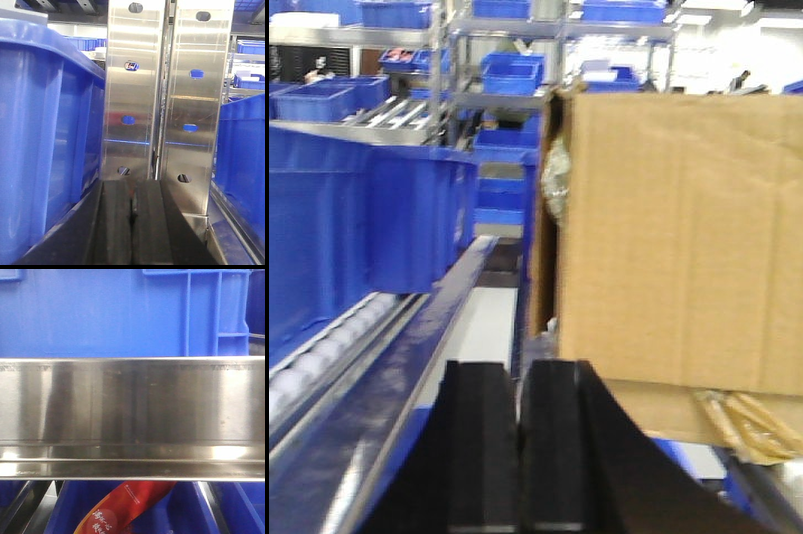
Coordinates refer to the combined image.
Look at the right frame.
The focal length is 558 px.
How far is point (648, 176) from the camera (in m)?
0.30
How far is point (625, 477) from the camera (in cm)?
7.5
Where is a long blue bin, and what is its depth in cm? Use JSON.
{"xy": [294, 236], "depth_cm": 42.2}
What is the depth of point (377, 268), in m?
0.64
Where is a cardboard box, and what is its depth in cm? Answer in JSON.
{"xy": [708, 236], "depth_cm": 30.3}
